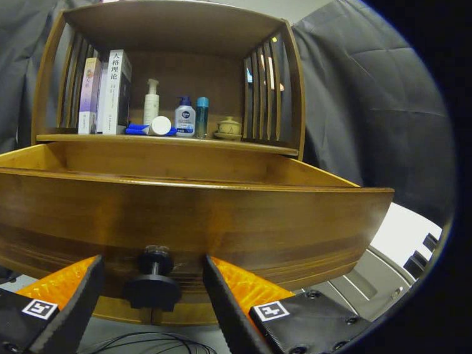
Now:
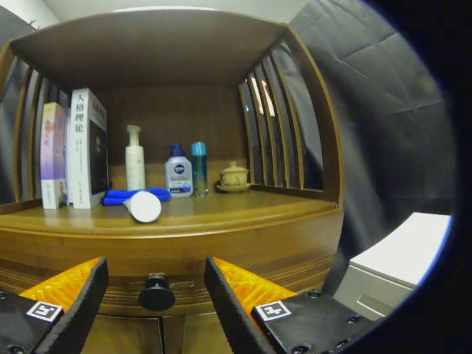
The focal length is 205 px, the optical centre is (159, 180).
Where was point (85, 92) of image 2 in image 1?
[120, 52]
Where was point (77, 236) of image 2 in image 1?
[112, 140]
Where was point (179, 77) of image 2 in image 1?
[195, 47]
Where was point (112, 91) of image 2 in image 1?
[139, 53]
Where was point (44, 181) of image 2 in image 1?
[82, 113]
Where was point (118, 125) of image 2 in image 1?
[141, 78]
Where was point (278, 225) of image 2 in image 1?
[244, 148]
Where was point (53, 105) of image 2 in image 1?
[94, 59]
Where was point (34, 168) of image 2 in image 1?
[74, 103]
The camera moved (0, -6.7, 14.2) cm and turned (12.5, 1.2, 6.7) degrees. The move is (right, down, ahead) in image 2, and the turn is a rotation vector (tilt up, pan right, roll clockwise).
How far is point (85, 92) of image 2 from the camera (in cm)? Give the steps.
Same point in image 1: (120, 52)
Lens distortion: too large to triangulate
Estimated depth ≈ 35.2 cm
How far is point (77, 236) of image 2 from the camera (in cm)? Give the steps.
Same point in image 1: (112, 140)
Lens distortion: too large to triangulate
Estimated depth ≈ 21.0 cm
